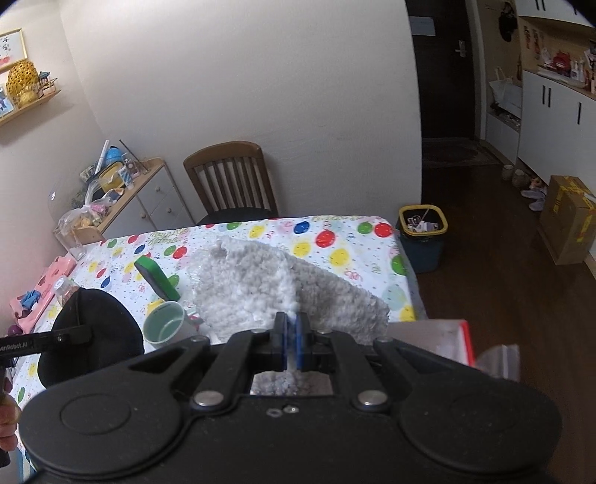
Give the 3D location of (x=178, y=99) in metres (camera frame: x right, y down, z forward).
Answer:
(-0.523, -0.709, 1.058)

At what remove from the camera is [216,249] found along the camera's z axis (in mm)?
163

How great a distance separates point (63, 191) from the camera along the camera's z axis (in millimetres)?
890

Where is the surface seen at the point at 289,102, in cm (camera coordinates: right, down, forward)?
(-1.1, -63.6, 105.0)

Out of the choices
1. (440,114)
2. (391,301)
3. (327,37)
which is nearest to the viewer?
(391,301)

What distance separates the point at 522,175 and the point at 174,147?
2433 millimetres

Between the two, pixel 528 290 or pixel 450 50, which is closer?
pixel 528 290

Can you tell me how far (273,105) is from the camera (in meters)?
1.065

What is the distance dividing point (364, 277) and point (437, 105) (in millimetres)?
2585

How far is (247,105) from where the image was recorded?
1.070 m

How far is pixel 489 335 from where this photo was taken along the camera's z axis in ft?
3.167

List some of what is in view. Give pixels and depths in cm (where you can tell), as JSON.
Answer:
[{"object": "table", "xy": [346, 238], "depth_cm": 56.1}, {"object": "white towel", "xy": [260, 282]}]

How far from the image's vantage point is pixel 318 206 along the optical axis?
1394 millimetres

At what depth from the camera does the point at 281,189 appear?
1350mm

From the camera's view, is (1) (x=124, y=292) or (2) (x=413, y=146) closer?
(1) (x=124, y=292)

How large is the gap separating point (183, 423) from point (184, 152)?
1411 mm

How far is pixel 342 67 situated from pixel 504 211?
145.1 cm

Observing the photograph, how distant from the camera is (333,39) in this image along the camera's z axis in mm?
839
